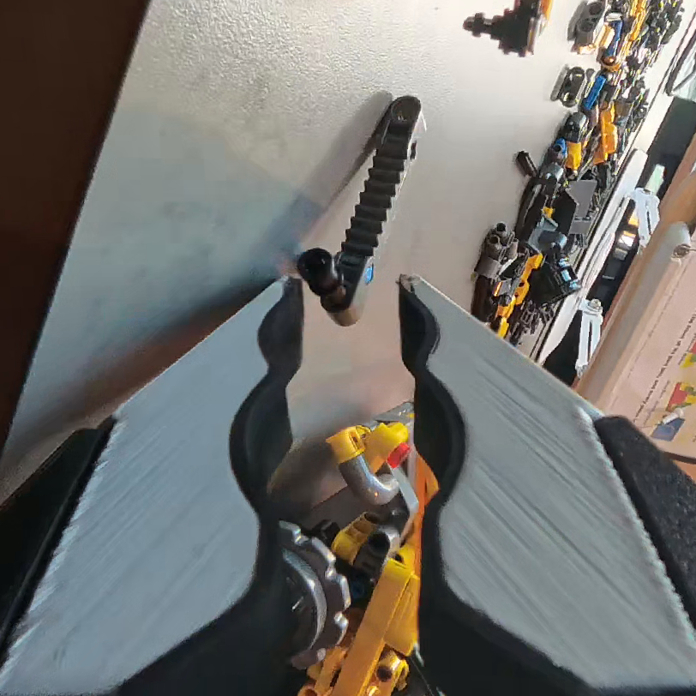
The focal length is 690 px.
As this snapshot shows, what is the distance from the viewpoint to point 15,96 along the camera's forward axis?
0.315 feet

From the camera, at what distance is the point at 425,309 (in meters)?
0.123

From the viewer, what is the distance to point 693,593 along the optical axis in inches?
2.80

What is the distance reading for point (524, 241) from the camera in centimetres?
34.3

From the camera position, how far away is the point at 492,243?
0.974ft

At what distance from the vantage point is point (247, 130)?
4.67 inches

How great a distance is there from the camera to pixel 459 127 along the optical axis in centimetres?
20.8

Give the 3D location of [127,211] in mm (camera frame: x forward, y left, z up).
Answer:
(103, 32, 20)

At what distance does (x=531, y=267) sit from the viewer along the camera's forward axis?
0.404 metres

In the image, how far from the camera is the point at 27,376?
99mm
